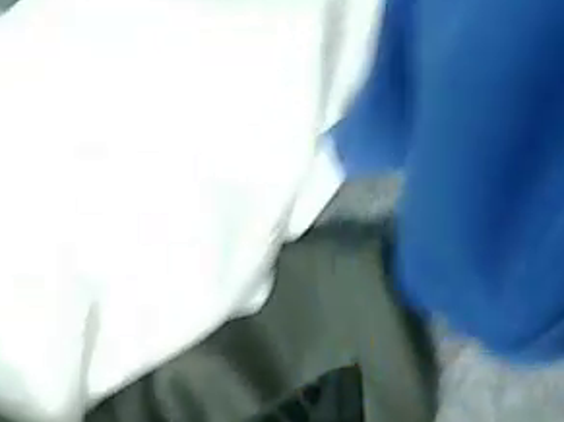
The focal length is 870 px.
Operator: What's the range from the camera to point (192, 391)?
Robot: The distance between the lens and point (192, 391) is 204 millimeters.
Operator: Measure the grey-green shirt seen at (322, 322) to the white shirt seen at (88, 184), straight line.
Robot: The vector from the grey-green shirt seen at (322, 322) to the white shirt seen at (88, 184) has a length of 58 millimeters.
Operator: what depth is the white shirt seen at (88, 184) at
Robot: Looking through the camera, the white shirt seen at (88, 184) is about 197 millimeters away.
Operator: Roughly how far is point (119, 177) from point (192, 391) in the actual scene?
Robot: The vector from point (119, 177) to point (192, 391) has a length of 51 millimeters.
Operator: does point (344, 362) exceed 500 millimeters in distance from the camera
(yes/no)
Robot: no
